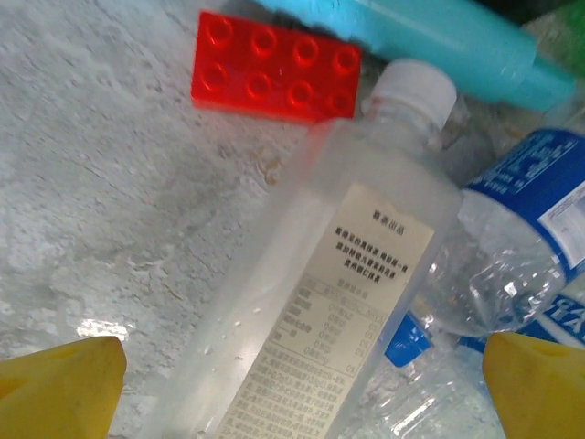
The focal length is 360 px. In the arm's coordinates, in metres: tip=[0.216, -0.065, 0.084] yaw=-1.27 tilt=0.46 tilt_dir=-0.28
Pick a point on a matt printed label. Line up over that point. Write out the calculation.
Matt printed label: pixel (295, 388)
Where the gripper would land: (290, 335)
Offset right in the picture ≈ 0.002 m
Offset up in the picture ≈ -0.016 m
Picture right, in the arm's axes = (cos(yaw), sin(yaw)) = (cos(-1.27), sin(-1.27)) = (0.296, -0.955)
Picture up, in the arm's axes = (-sin(yaw), cos(yaw)) = (0.955, 0.296)
Move = offset right × picture right + offset up × picture up = 0.002 × (0.296, -0.955) + (-0.016) × (0.955, 0.296) = (-0.015, -0.007) m
Goal = tip + move = (0.216, -0.065) + (-0.015, -0.007) = (0.201, -0.072) m
Distance to move = √((-0.015)² + (-0.007)²) = 0.017 m
Lined up before moving (within 0.02 m)? 0.017 < 0.02, so yes
